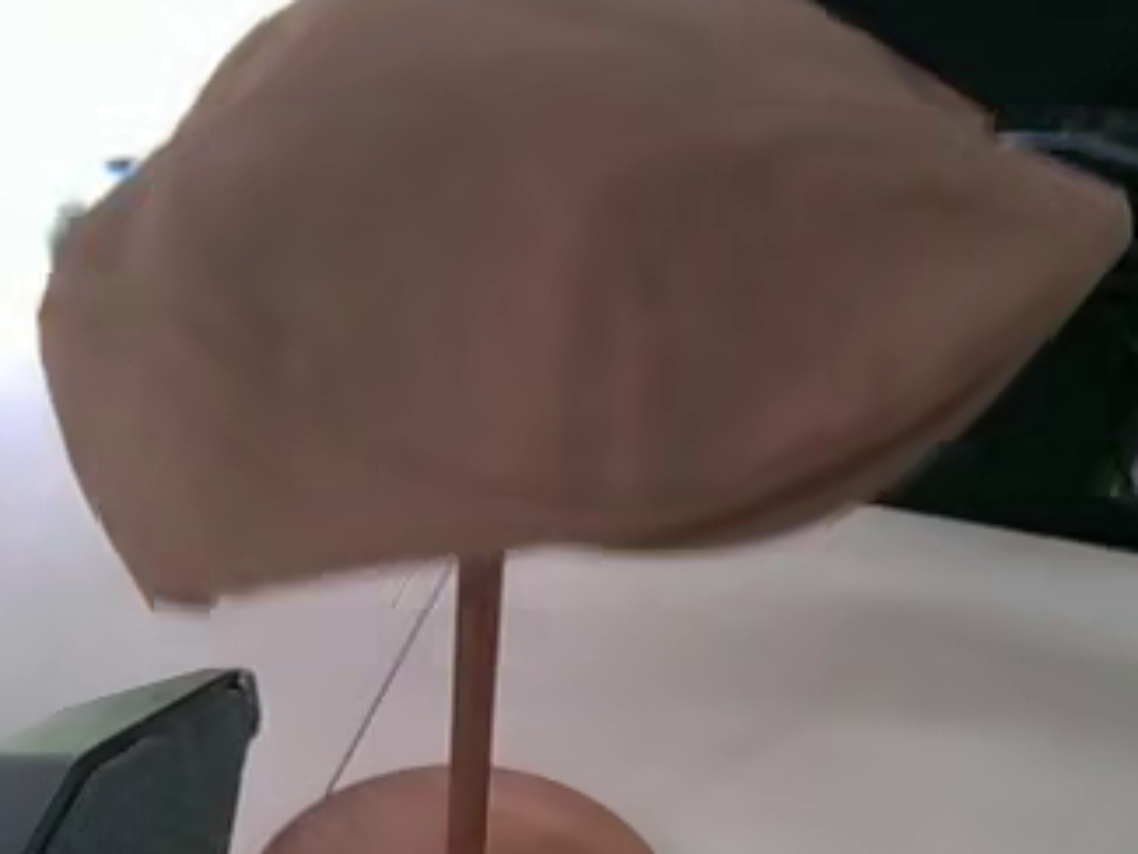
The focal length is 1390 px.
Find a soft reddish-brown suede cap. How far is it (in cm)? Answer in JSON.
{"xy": [526, 243], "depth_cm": 24.5}
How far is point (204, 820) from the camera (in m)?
0.094
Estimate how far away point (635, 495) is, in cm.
24.9
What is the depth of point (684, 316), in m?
0.246
